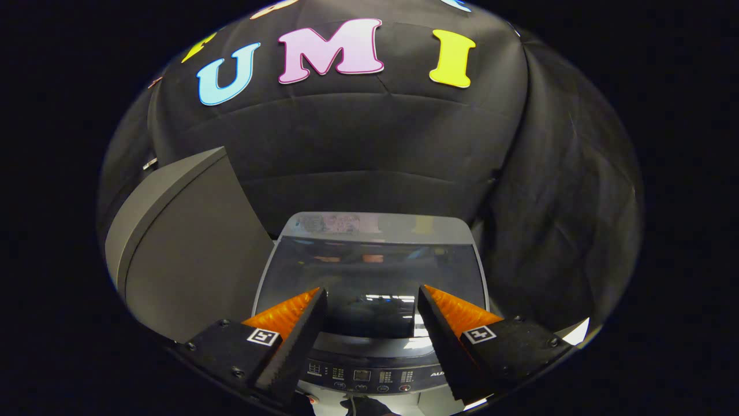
Which has the lower depth value, the spot at pixel (442, 130) or the spot at pixel (414, 200)? spot at pixel (442, 130)
Which has the lower depth value, the spot at pixel (256, 193) or the spot at pixel (518, 267)? spot at pixel (518, 267)
Which has the lower depth value, the spot at pixel (377, 164) or the spot at pixel (440, 121)? spot at pixel (440, 121)
How far is the spot at pixel (442, 130) away from the spot at pixel (377, 164) in mm? Roughly is fine. Number only. 294
how far away is the spot at pixel (275, 196) from the camera in this shot
(in mm) Roughly is fine. Number only. 769
